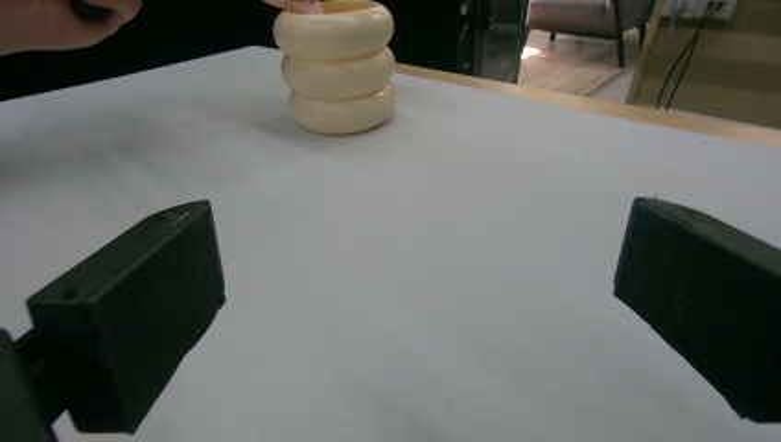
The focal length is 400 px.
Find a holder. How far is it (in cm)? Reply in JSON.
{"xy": [339, 70], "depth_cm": 32.5}
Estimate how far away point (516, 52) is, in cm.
201.8
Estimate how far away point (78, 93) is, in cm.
50.1
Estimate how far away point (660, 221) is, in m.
0.077
